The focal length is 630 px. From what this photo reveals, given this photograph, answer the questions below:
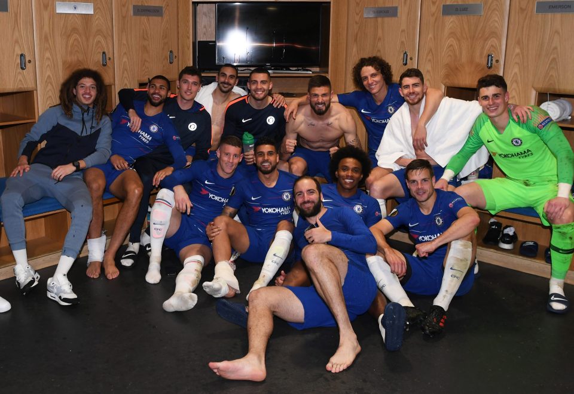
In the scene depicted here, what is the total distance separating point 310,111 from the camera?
4727mm

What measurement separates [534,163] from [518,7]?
121 centimetres

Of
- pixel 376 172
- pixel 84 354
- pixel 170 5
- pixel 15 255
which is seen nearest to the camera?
pixel 84 354

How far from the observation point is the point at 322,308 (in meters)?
3.13

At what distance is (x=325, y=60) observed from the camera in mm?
5625

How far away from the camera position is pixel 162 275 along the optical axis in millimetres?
4051

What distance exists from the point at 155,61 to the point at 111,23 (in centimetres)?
48

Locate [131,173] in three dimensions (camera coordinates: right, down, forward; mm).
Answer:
(-1055, -160, 4254)

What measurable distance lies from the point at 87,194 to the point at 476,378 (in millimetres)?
2543

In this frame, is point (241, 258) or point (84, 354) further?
point (241, 258)

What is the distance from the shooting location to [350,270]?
308cm

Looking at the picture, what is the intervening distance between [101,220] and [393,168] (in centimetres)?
202

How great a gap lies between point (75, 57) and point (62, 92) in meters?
0.54

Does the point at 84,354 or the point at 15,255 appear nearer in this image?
the point at 84,354

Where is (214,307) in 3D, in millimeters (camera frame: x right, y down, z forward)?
(-415, 633, 3586)

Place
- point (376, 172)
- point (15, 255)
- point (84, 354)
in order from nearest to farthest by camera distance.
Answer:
point (84, 354) → point (15, 255) → point (376, 172)

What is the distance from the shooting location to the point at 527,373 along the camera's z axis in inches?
115

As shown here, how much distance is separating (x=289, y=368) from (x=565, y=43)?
9.66ft

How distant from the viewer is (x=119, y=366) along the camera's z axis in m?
2.91

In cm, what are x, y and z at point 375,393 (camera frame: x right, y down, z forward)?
(39, 85, 273)

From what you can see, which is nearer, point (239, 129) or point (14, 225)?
point (14, 225)

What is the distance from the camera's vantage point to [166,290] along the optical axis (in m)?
3.83

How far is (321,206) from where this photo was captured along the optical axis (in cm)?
341
